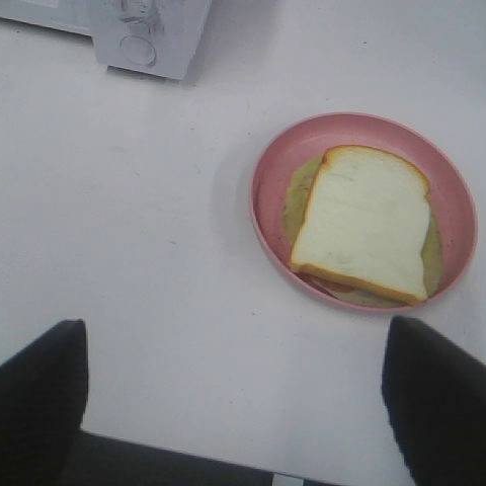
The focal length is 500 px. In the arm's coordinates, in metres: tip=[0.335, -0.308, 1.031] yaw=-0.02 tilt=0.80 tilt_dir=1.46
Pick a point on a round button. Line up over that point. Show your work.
Round button: pixel (139, 51)
Spot straight below the gripper: (191, 425)
Gap right in the picture ≈ -0.064 m
Gap up in the picture ≈ 0.341 m
Picture right, in the arm's axes = (cos(yaw), sin(yaw)) = (cos(-0.02), sin(-0.02)) = (1.000, -0.020)
Picture up, in the arm's axes = (-sin(yaw), cos(yaw)) = (0.020, 1.000)
Move = gap right × picture right + gap up × picture up = -0.064 × (1.000, -0.020) + 0.341 × (0.020, 1.000) = (-0.057, 0.342) m
Goal = tip + move = (0.335, -0.308) + (-0.057, 0.342) = (0.278, 0.034) m
Distance to move = √((-0.057)² + 0.342²) = 0.347 m
Already lined up (within 0.02 m)? 0.347 ≥ 0.02, so no
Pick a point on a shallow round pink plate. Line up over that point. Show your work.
Shallow round pink plate: pixel (308, 139)
Spot straight below the gripper: (191, 425)
Gap right in the picture ≈ 0.108 m
Gap up in the picture ≈ 0.267 m
Picture right, in the arm's axes = (cos(yaw), sin(yaw)) = (cos(-0.02), sin(-0.02)) = (1.000, -0.020)
Picture up, in the arm's axes = (-sin(yaw), cos(yaw)) = (0.020, 1.000)
Move = gap right × picture right + gap up × picture up = 0.108 × (1.000, -0.020) + 0.267 × (0.020, 1.000) = (0.113, 0.265) m
Goal = tip + move = (0.335, -0.308) + (0.113, 0.265) = (0.448, -0.043) m
Distance to move = √(0.113² + 0.265²) = 0.288 m
Already lined up (within 0.02 m)? 0.288 ≥ 0.02, so no
